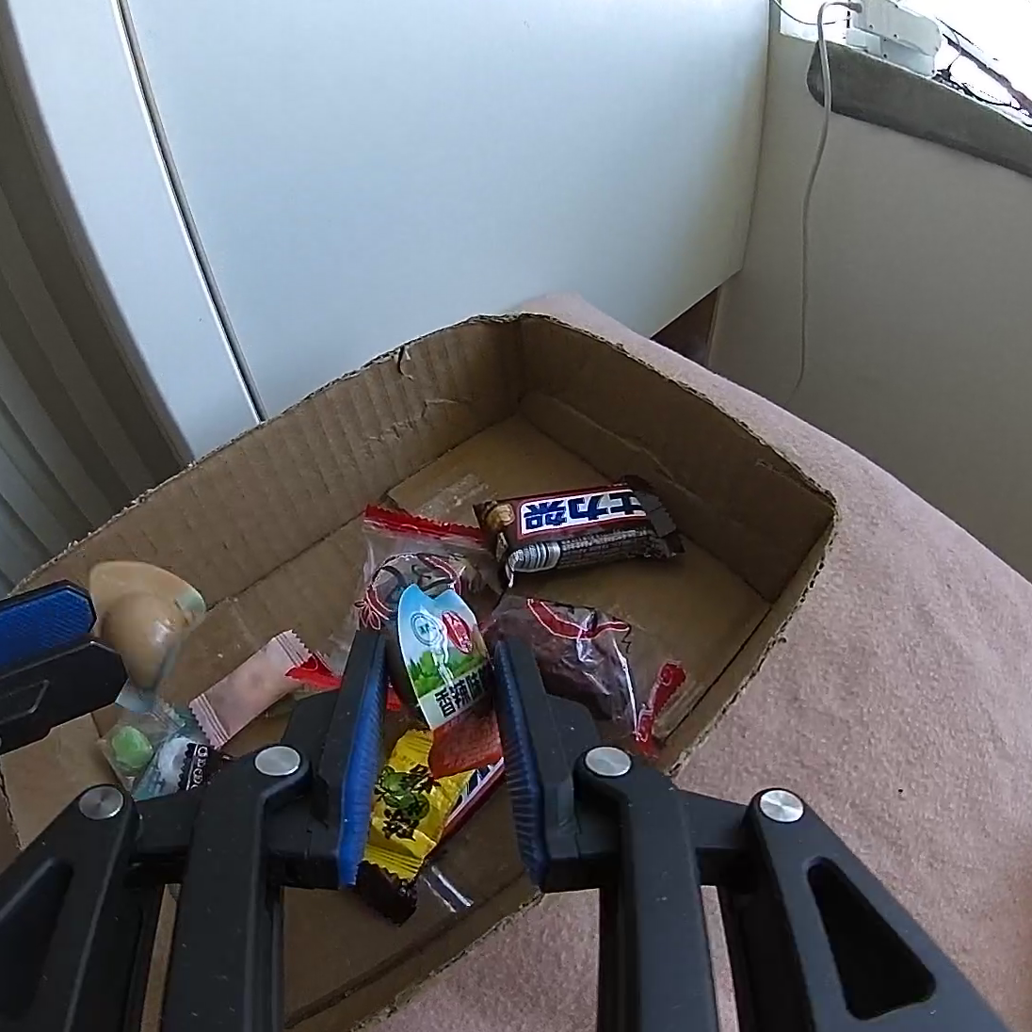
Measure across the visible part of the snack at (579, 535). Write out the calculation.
True size ≈ 2.8 cm
Edge pixels: (572, 492), (584, 565)
Size in pixels = √((584 - 572)² + (565 - 492)²) = 74 px
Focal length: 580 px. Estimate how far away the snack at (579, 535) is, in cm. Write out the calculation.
Depth = focal length · true size / size in pixels = 580 · 2.8 / 74 = 21.9 cm
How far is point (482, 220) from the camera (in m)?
0.307
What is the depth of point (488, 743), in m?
0.109
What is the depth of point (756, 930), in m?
0.050
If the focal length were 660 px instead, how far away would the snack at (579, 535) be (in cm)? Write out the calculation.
Depth = focal length · true size / size in pixels = 660 · 2.8 / 74 = 25.0 cm
